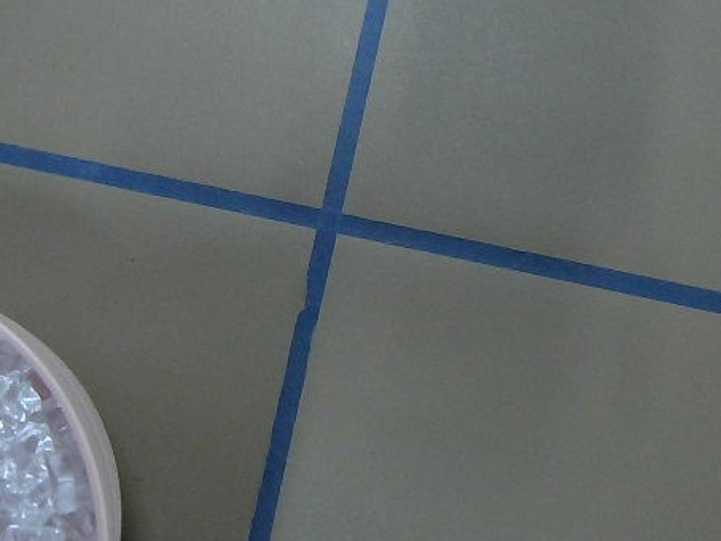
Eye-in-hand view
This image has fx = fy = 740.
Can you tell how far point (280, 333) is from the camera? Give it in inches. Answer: Roughly 14.0 in from the viewpoint.
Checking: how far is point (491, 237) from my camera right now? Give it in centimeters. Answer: 35.7 cm.
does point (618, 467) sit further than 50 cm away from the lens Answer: No.
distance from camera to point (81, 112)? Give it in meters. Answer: Approximately 0.359 m.
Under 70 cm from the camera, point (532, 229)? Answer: Yes.
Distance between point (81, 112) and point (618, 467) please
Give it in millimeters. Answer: Around 311 mm.
